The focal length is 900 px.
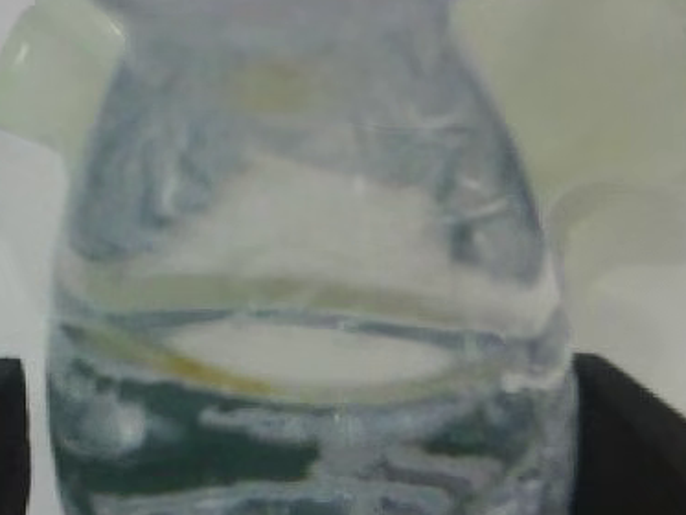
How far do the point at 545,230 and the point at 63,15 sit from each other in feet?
0.57

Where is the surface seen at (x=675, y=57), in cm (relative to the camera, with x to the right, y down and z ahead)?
(10.3, -6.2, 28.7)

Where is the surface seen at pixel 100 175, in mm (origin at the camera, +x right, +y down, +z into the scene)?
(-86, -29, 314)

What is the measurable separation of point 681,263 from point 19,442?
215 mm

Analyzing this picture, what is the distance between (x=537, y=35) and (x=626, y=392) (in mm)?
247

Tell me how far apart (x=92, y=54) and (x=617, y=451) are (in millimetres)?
250

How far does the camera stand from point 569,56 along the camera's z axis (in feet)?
1.05

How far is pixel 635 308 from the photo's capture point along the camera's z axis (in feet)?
0.86

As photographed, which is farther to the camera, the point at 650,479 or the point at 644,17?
the point at 644,17

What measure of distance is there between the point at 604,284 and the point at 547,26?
109 mm

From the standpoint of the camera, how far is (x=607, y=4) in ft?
1.02

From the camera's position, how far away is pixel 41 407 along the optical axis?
24.1 centimetres

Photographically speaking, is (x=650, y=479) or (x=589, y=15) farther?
(x=589, y=15)

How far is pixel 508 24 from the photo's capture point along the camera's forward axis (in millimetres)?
342

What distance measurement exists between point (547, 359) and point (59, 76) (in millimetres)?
174

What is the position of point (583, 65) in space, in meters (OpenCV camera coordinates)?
(0.082, -0.066, 0.315)

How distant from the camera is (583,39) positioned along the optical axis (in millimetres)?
316

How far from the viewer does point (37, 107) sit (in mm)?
271

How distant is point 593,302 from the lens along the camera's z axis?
0.871ft

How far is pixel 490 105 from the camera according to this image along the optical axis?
1.115ft
